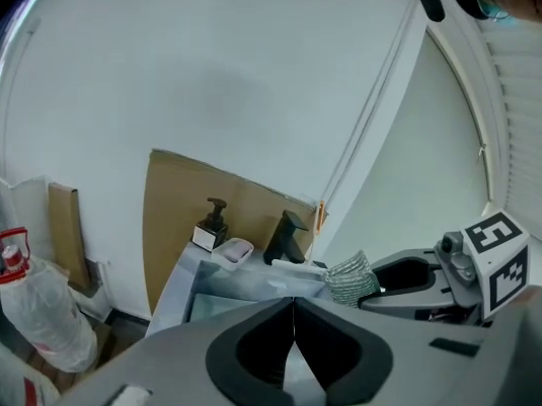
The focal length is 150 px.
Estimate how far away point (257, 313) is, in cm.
7.8
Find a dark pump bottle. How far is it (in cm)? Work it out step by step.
Position in the image: (214, 225)
Opposite edges: (202, 219), (226, 230)
Apparent size = sqrt((226 - 202)^2 + (230 - 219)^2) = 26 px
True size ≈ 7.1 cm
Depth = focal length * true size / apparent size = 150 * 7.1 / 26 = 41.0 cm
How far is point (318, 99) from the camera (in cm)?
41.1
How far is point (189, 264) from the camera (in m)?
0.321
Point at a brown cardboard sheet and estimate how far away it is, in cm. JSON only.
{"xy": [180, 184], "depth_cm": 39.7}
